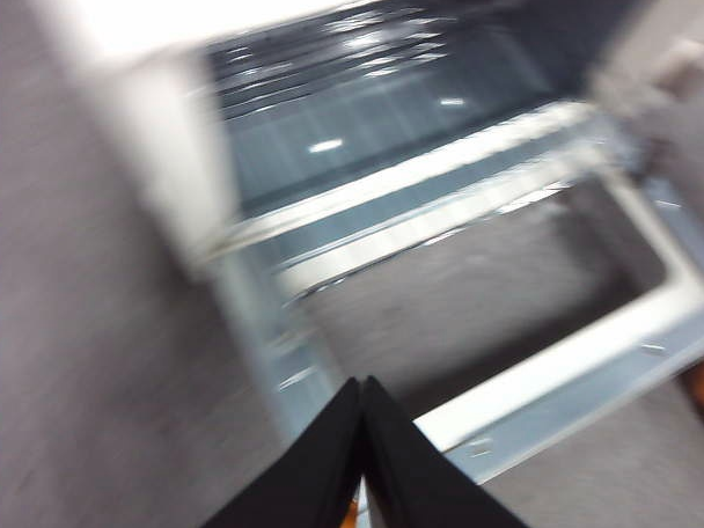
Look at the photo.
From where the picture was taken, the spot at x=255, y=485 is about 7.9 centimeters away.
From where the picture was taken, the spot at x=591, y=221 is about 38.0 centimeters away.
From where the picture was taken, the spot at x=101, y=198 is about 34.1 centimeters away.
